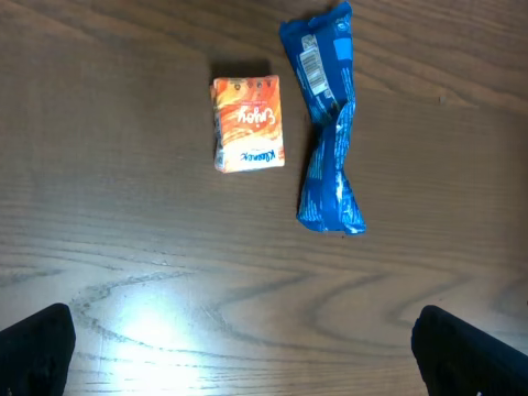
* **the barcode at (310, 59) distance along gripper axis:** 10 inches
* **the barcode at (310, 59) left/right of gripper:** Right
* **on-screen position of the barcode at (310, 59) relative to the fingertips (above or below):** Above
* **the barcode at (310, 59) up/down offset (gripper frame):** Up by 2 inches
